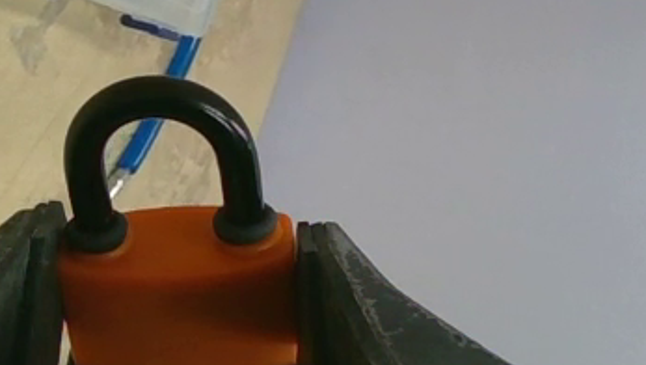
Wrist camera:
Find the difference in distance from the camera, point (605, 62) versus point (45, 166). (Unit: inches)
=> 11.2 inches
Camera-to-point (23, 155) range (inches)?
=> 15.4 inches
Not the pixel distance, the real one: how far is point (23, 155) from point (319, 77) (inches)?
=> 15.6 inches
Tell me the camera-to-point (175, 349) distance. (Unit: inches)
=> 5.4 inches
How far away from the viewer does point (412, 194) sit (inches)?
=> 28.4 inches
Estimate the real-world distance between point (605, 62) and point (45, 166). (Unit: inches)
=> 19.2 inches
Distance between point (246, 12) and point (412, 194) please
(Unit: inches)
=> 9.0 inches
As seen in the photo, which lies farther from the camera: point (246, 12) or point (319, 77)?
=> point (319, 77)
